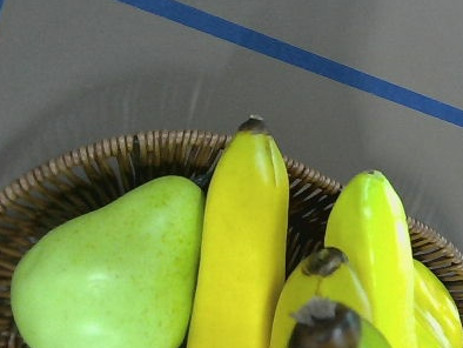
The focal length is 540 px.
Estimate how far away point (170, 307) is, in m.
0.22
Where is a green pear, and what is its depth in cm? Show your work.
Location: (102, 289)
Endpoints: (21, 260), (195, 281)
Size in the image = sqrt((195 - 21)^2 + (281 - 260)^2) = 175 px
Actual size: about 7.0 cm
Depth = focal length * actual size / size in the image = 540 * 7.0 / 175 = 21.6 cm
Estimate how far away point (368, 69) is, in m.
0.32
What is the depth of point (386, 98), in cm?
32.6
